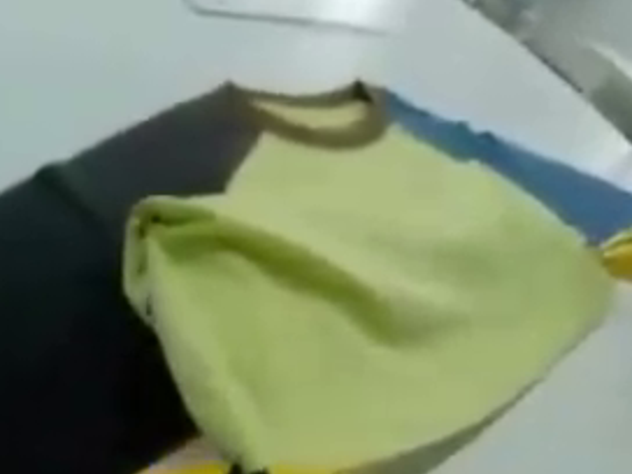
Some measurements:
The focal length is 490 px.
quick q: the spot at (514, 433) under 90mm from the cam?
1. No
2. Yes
1
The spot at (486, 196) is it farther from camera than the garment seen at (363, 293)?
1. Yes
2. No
1
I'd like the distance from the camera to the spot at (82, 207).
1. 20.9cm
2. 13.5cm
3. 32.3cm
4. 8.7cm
1
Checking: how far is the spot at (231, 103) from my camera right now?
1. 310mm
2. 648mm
1
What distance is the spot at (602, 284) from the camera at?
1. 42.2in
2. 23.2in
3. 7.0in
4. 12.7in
4
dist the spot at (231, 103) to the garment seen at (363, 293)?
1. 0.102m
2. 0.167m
2
